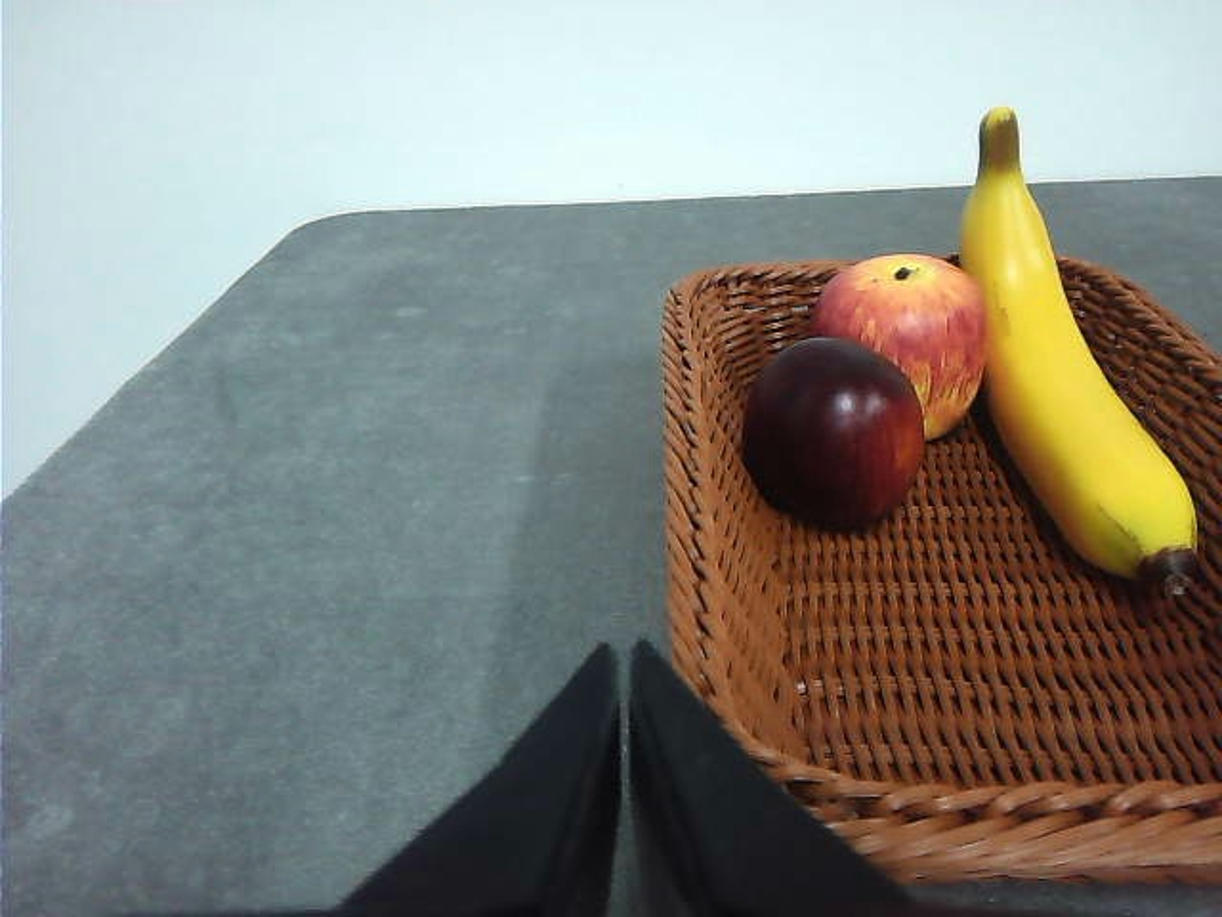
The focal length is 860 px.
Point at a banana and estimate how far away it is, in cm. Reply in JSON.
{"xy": [1104, 482], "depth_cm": 27.9}
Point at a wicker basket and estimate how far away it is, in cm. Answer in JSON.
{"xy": [982, 705], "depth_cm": 25.0}
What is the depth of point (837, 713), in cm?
25.1
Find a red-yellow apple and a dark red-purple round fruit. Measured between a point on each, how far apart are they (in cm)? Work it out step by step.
Red-yellow apple: at (909, 306), depth: about 32.7 cm
Dark red-purple round fruit: at (833, 430), depth: about 28.9 cm
Gap across the image: about 6.1 cm
Depth gap = 32.7 - 28.9 = 3.8 cm
Distance = sqrt(gap across the image^2 + depth gap^2) = sqrt(6.1^2 + 3.8^2) = 7.2 cm
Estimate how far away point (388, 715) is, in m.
0.266
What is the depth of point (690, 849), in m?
0.075
